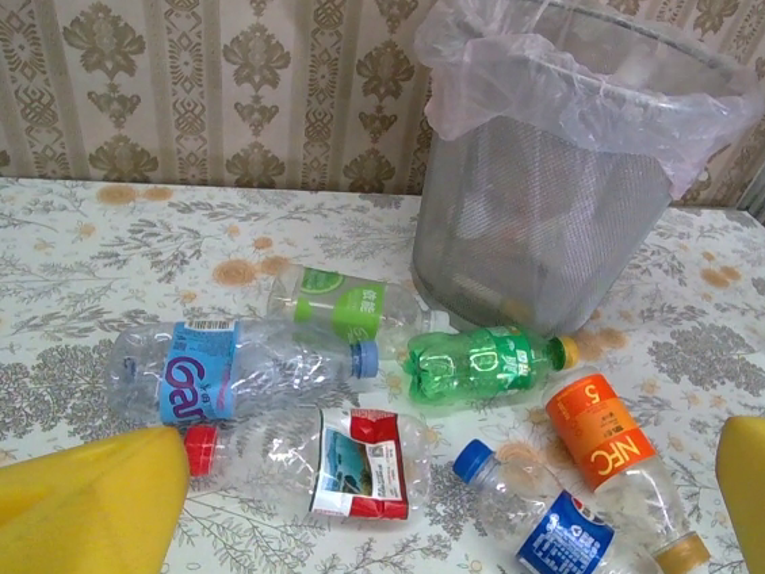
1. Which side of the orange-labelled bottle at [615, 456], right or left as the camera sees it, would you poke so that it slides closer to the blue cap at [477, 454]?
right
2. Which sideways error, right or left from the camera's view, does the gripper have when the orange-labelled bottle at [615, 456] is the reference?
left
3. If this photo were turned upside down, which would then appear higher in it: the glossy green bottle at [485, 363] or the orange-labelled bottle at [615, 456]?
the orange-labelled bottle
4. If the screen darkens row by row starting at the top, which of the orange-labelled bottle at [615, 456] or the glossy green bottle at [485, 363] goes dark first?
the glossy green bottle
